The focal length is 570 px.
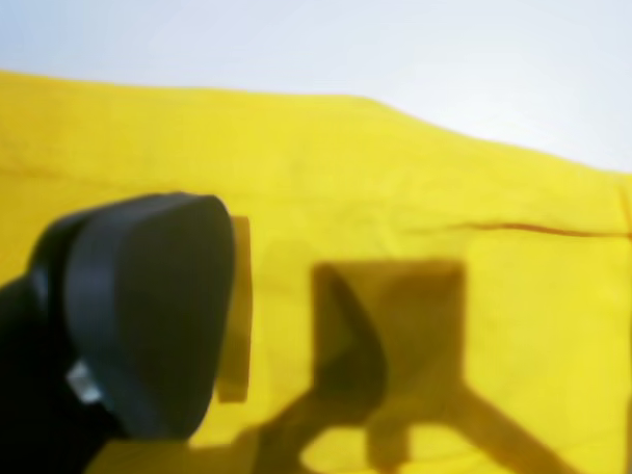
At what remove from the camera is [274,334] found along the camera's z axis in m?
0.156

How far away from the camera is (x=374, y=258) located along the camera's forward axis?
152 mm

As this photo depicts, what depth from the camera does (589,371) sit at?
138 mm

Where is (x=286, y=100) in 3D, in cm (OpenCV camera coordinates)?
(-0.7, -3.6, 16.2)

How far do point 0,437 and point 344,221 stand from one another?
102 millimetres

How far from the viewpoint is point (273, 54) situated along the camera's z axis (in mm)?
165

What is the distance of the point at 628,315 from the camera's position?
5.42 inches

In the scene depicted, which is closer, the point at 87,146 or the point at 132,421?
the point at 132,421

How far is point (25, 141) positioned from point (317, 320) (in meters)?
0.092

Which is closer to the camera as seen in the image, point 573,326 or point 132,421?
point 132,421

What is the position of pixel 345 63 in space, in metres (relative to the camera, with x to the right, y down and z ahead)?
(0.009, -0.046, 0.160)

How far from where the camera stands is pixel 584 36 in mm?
148

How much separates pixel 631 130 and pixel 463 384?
83mm

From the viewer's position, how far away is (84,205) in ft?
0.567

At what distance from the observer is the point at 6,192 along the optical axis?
176 millimetres

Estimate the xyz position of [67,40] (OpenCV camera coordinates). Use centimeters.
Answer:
(-6.4, -5.2, 17.7)

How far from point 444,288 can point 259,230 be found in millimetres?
52

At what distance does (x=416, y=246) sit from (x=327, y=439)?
2.23 inches

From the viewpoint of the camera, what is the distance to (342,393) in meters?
0.152

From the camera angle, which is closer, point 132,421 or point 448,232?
point 132,421

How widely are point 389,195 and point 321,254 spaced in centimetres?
2.4
